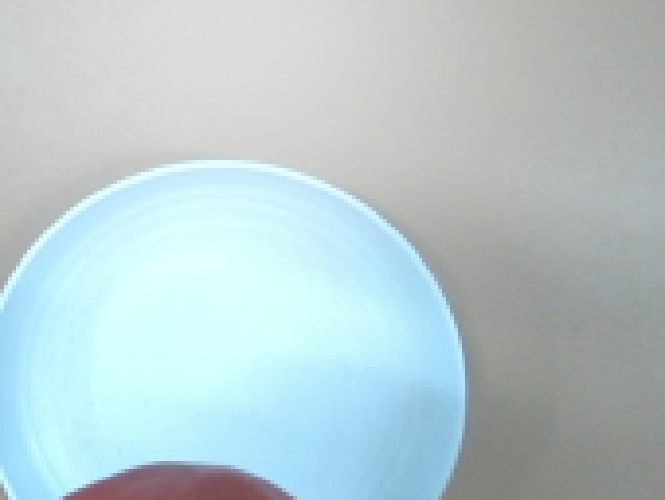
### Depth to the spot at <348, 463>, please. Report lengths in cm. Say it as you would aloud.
Thirty-three centimetres.

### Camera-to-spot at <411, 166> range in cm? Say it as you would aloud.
Thirty-three centimetres.

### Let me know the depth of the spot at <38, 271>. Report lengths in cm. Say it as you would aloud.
Thirty centimetres.

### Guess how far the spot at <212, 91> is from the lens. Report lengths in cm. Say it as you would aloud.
Thirty-two centimetres.

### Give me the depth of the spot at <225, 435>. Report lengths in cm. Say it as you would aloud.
Thirty-three centimetres.

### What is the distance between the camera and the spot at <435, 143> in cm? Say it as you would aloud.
Thirty-three centimetres.

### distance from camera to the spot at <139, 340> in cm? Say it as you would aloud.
Thirty-two centimetres.

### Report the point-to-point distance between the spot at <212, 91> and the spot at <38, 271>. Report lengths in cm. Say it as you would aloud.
Ten centimetres.

